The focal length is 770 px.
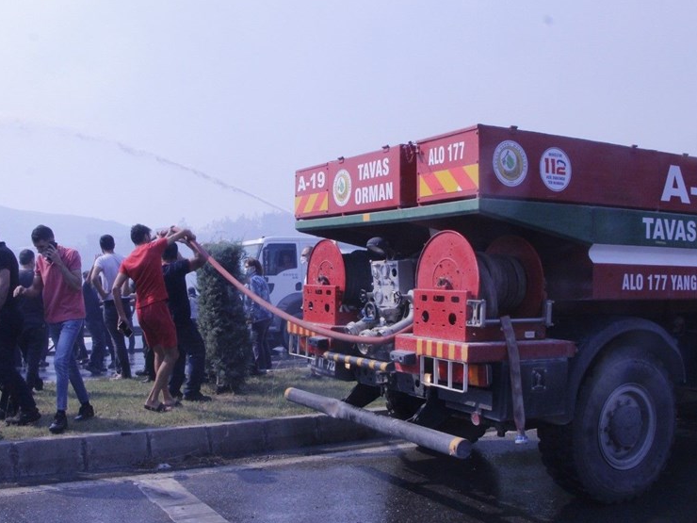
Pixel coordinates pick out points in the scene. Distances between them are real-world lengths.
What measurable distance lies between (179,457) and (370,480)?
166 centimetres

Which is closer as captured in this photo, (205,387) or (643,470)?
(643,470)

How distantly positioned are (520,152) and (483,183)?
376 millimetres

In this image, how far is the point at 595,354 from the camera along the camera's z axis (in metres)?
5.16

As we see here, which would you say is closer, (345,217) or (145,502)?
(145,502)

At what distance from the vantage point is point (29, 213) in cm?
5836

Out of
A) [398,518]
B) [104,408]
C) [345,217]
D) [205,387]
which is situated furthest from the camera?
[205,387]

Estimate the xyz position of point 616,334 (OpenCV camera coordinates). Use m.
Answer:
(1.80, 0.49, 5.25)

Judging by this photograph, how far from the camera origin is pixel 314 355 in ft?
20.7

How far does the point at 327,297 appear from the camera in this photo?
20.9 ft

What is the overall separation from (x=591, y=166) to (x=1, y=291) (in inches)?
195

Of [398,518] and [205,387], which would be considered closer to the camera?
[398,518]

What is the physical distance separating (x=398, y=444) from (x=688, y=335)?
8.56 feet

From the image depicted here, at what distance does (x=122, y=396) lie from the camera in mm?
8159

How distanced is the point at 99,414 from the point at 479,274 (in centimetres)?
413

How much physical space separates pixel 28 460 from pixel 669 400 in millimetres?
4802

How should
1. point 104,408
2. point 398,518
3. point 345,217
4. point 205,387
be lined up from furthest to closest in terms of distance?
1. point 205,387
2. point 104,408
3. point 345,217
4. point 398,518

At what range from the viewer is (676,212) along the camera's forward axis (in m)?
5.70

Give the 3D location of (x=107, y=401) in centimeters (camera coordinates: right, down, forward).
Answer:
(-246, 143, 775)

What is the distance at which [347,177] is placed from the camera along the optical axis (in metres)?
6.12

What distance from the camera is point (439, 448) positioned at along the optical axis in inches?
184

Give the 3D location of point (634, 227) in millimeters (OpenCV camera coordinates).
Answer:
(1956, -230, 5378)

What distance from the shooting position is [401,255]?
6242 millimetres
